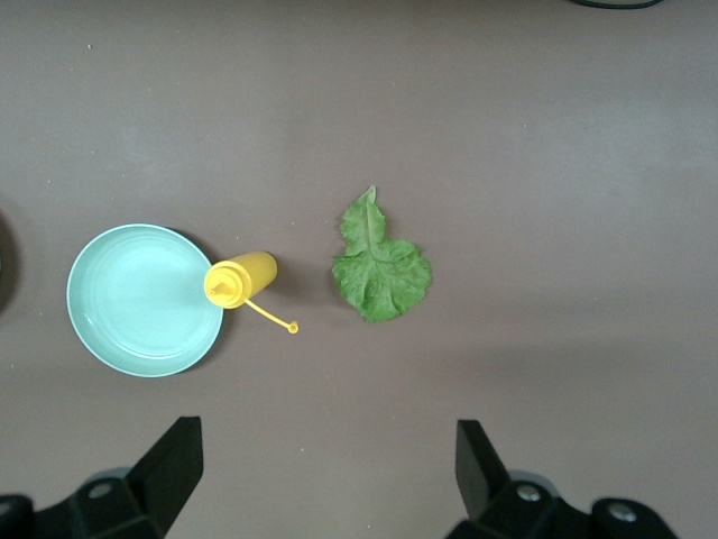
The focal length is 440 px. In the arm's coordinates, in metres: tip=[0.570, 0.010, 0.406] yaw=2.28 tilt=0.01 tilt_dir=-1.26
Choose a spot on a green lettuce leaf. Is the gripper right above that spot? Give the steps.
Green lettuce leaf: at (383, 275)
Spot straight below the gripper: (352, 283)
Offset right in the picture ≈ 0.039 m
Offset up in the picture ≈ 0.009 m
Picture right, in the arm's axes = (cos(yaw), sin(yaw)) = (cos(2.28), sin(2.28)) = (-0.651, 0.759)
Picture up, in the arm's axes = (-sin(yaw), cos(yaw)) = (-0.759, -0.651)
Move = offset right × picture right + offset up × picture up = 0.039 × (-0.651, 0.759) + 0.009 × (-0.759, -0.651) = (-0.032, 0.024) m
Goal = tip + move = (0.570, 0.010) + (-0.032, 0.024) = (0.538, 0.034) m
Length of the move = √((-0.032)² + 0.024²) = 0.040 m
Lined up (within 0.02 m)? 0.040 ≥ 0.02, so no
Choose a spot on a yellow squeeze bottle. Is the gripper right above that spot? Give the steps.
Yellow squeeze bottle: at (238, 277)
Spot straight below the gripper: (352, 283)
Offset right in the picture ≈ -0.108 m
Offset up in the picture ≈ 0.025 m
Picture right, in the arm's axes = (cos(yaw), sin(yaw)) = (cos(2.28), sin(2.28)) = (-0.651, 0.759)
Picture up, in the arm's axes = (-sin(yaw), cos(yaw)) = (-0.759, -0.651)
Move = offset right × picture right + offset up × picture up = -0.108 × (-0.651, 0.759) + 0.025 × (-0.759, -0.651) = (0.051, -0.098) m
Goal = tip + move = (0.570, 0.010) + (0.051, -0.098) = (0.621, -0.088) m
Length of the move = √(0.051² + (-0.098)²) = 0.110 m
Lined up (within 0.02 m)? 0.110 ≥ 0.02, so no
